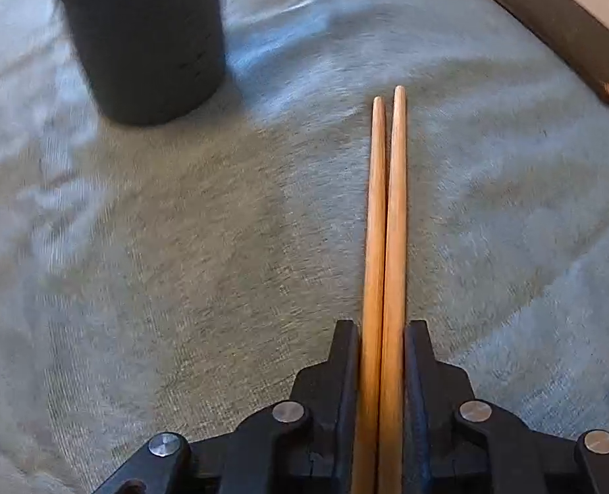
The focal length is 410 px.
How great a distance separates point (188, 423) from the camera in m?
0.117

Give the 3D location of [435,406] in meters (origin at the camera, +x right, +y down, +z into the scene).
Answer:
(0.027, 0.035, 0.080)

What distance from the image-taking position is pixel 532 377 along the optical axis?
11.8 cm

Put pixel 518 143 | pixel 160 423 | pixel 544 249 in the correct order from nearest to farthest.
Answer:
pixel 160 423 < pixel 544 249 < pixel 518 143

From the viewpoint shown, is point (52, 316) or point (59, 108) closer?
point (52, 316)

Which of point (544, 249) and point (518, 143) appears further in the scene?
point (518, 143)

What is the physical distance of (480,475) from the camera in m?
0.062

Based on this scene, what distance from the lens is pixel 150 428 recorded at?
116mm

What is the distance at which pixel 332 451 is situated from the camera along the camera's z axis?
0.073 metres

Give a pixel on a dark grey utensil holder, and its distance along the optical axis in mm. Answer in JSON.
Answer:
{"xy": [144, 13], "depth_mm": 124}

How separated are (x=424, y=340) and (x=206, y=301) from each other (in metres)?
0.074

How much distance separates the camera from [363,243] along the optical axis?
145 mm

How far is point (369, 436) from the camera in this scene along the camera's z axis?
0.108 m

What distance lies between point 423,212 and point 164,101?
122mm

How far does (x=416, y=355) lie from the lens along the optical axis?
0.325 feet

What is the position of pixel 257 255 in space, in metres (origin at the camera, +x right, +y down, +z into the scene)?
(-0.017, 0.003, 0.144)

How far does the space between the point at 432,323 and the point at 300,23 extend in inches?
7.18

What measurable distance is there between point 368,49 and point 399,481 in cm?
20.0
